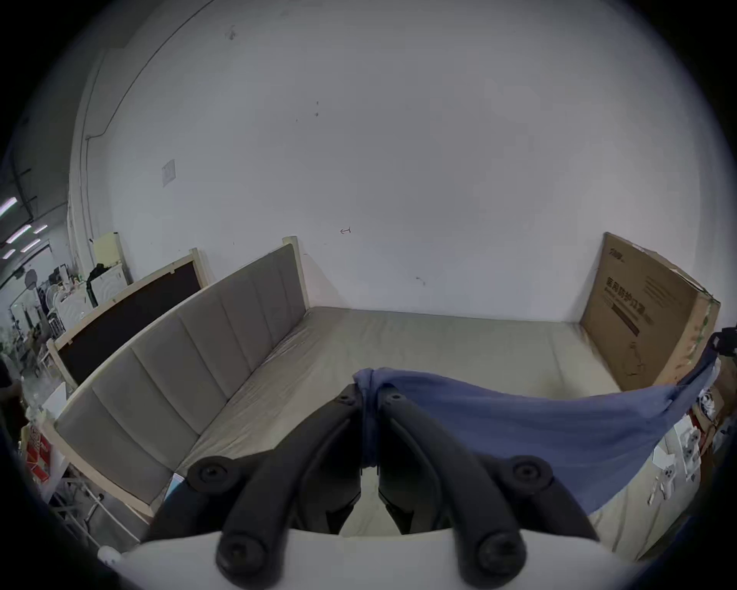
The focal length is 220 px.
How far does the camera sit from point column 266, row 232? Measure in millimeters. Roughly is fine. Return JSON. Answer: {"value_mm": 1026}
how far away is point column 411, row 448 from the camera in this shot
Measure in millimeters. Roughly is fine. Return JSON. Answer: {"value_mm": 63}
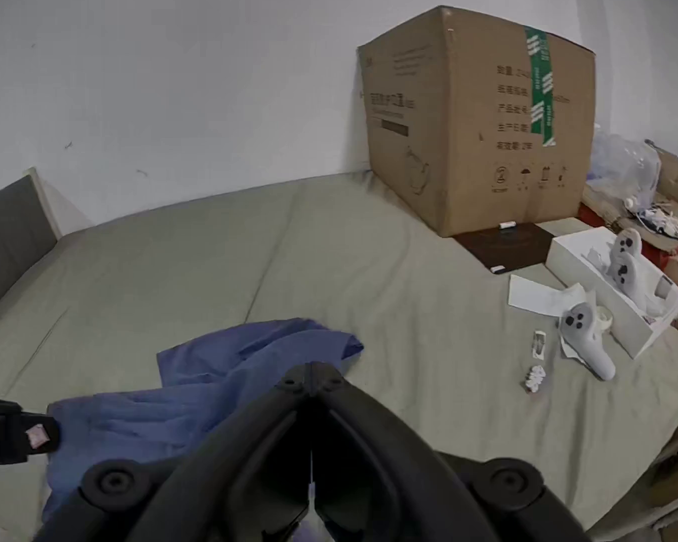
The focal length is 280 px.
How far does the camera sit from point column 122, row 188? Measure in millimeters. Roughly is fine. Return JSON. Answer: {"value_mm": 918}
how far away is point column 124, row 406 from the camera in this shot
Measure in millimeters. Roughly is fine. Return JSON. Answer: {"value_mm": 284}
